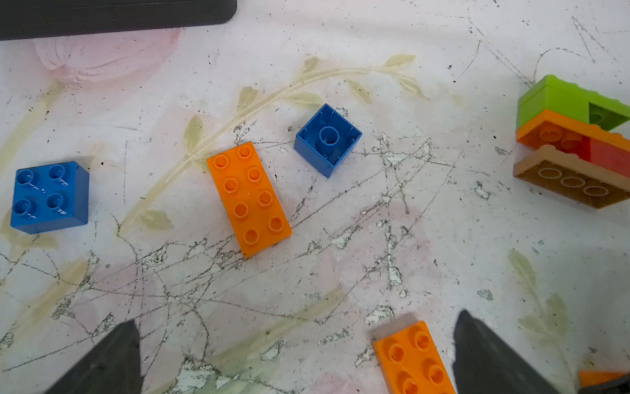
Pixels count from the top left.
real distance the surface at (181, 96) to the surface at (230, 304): 13.6 cm
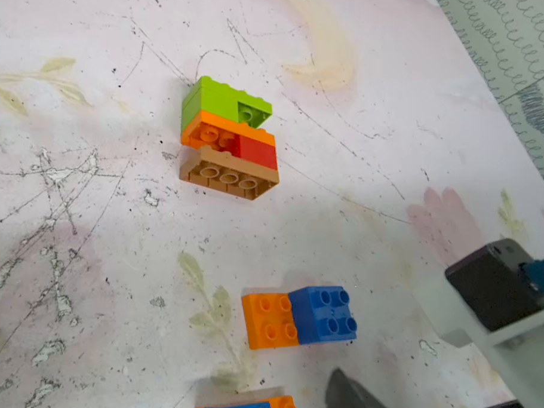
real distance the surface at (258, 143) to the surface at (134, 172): 9.3 cm
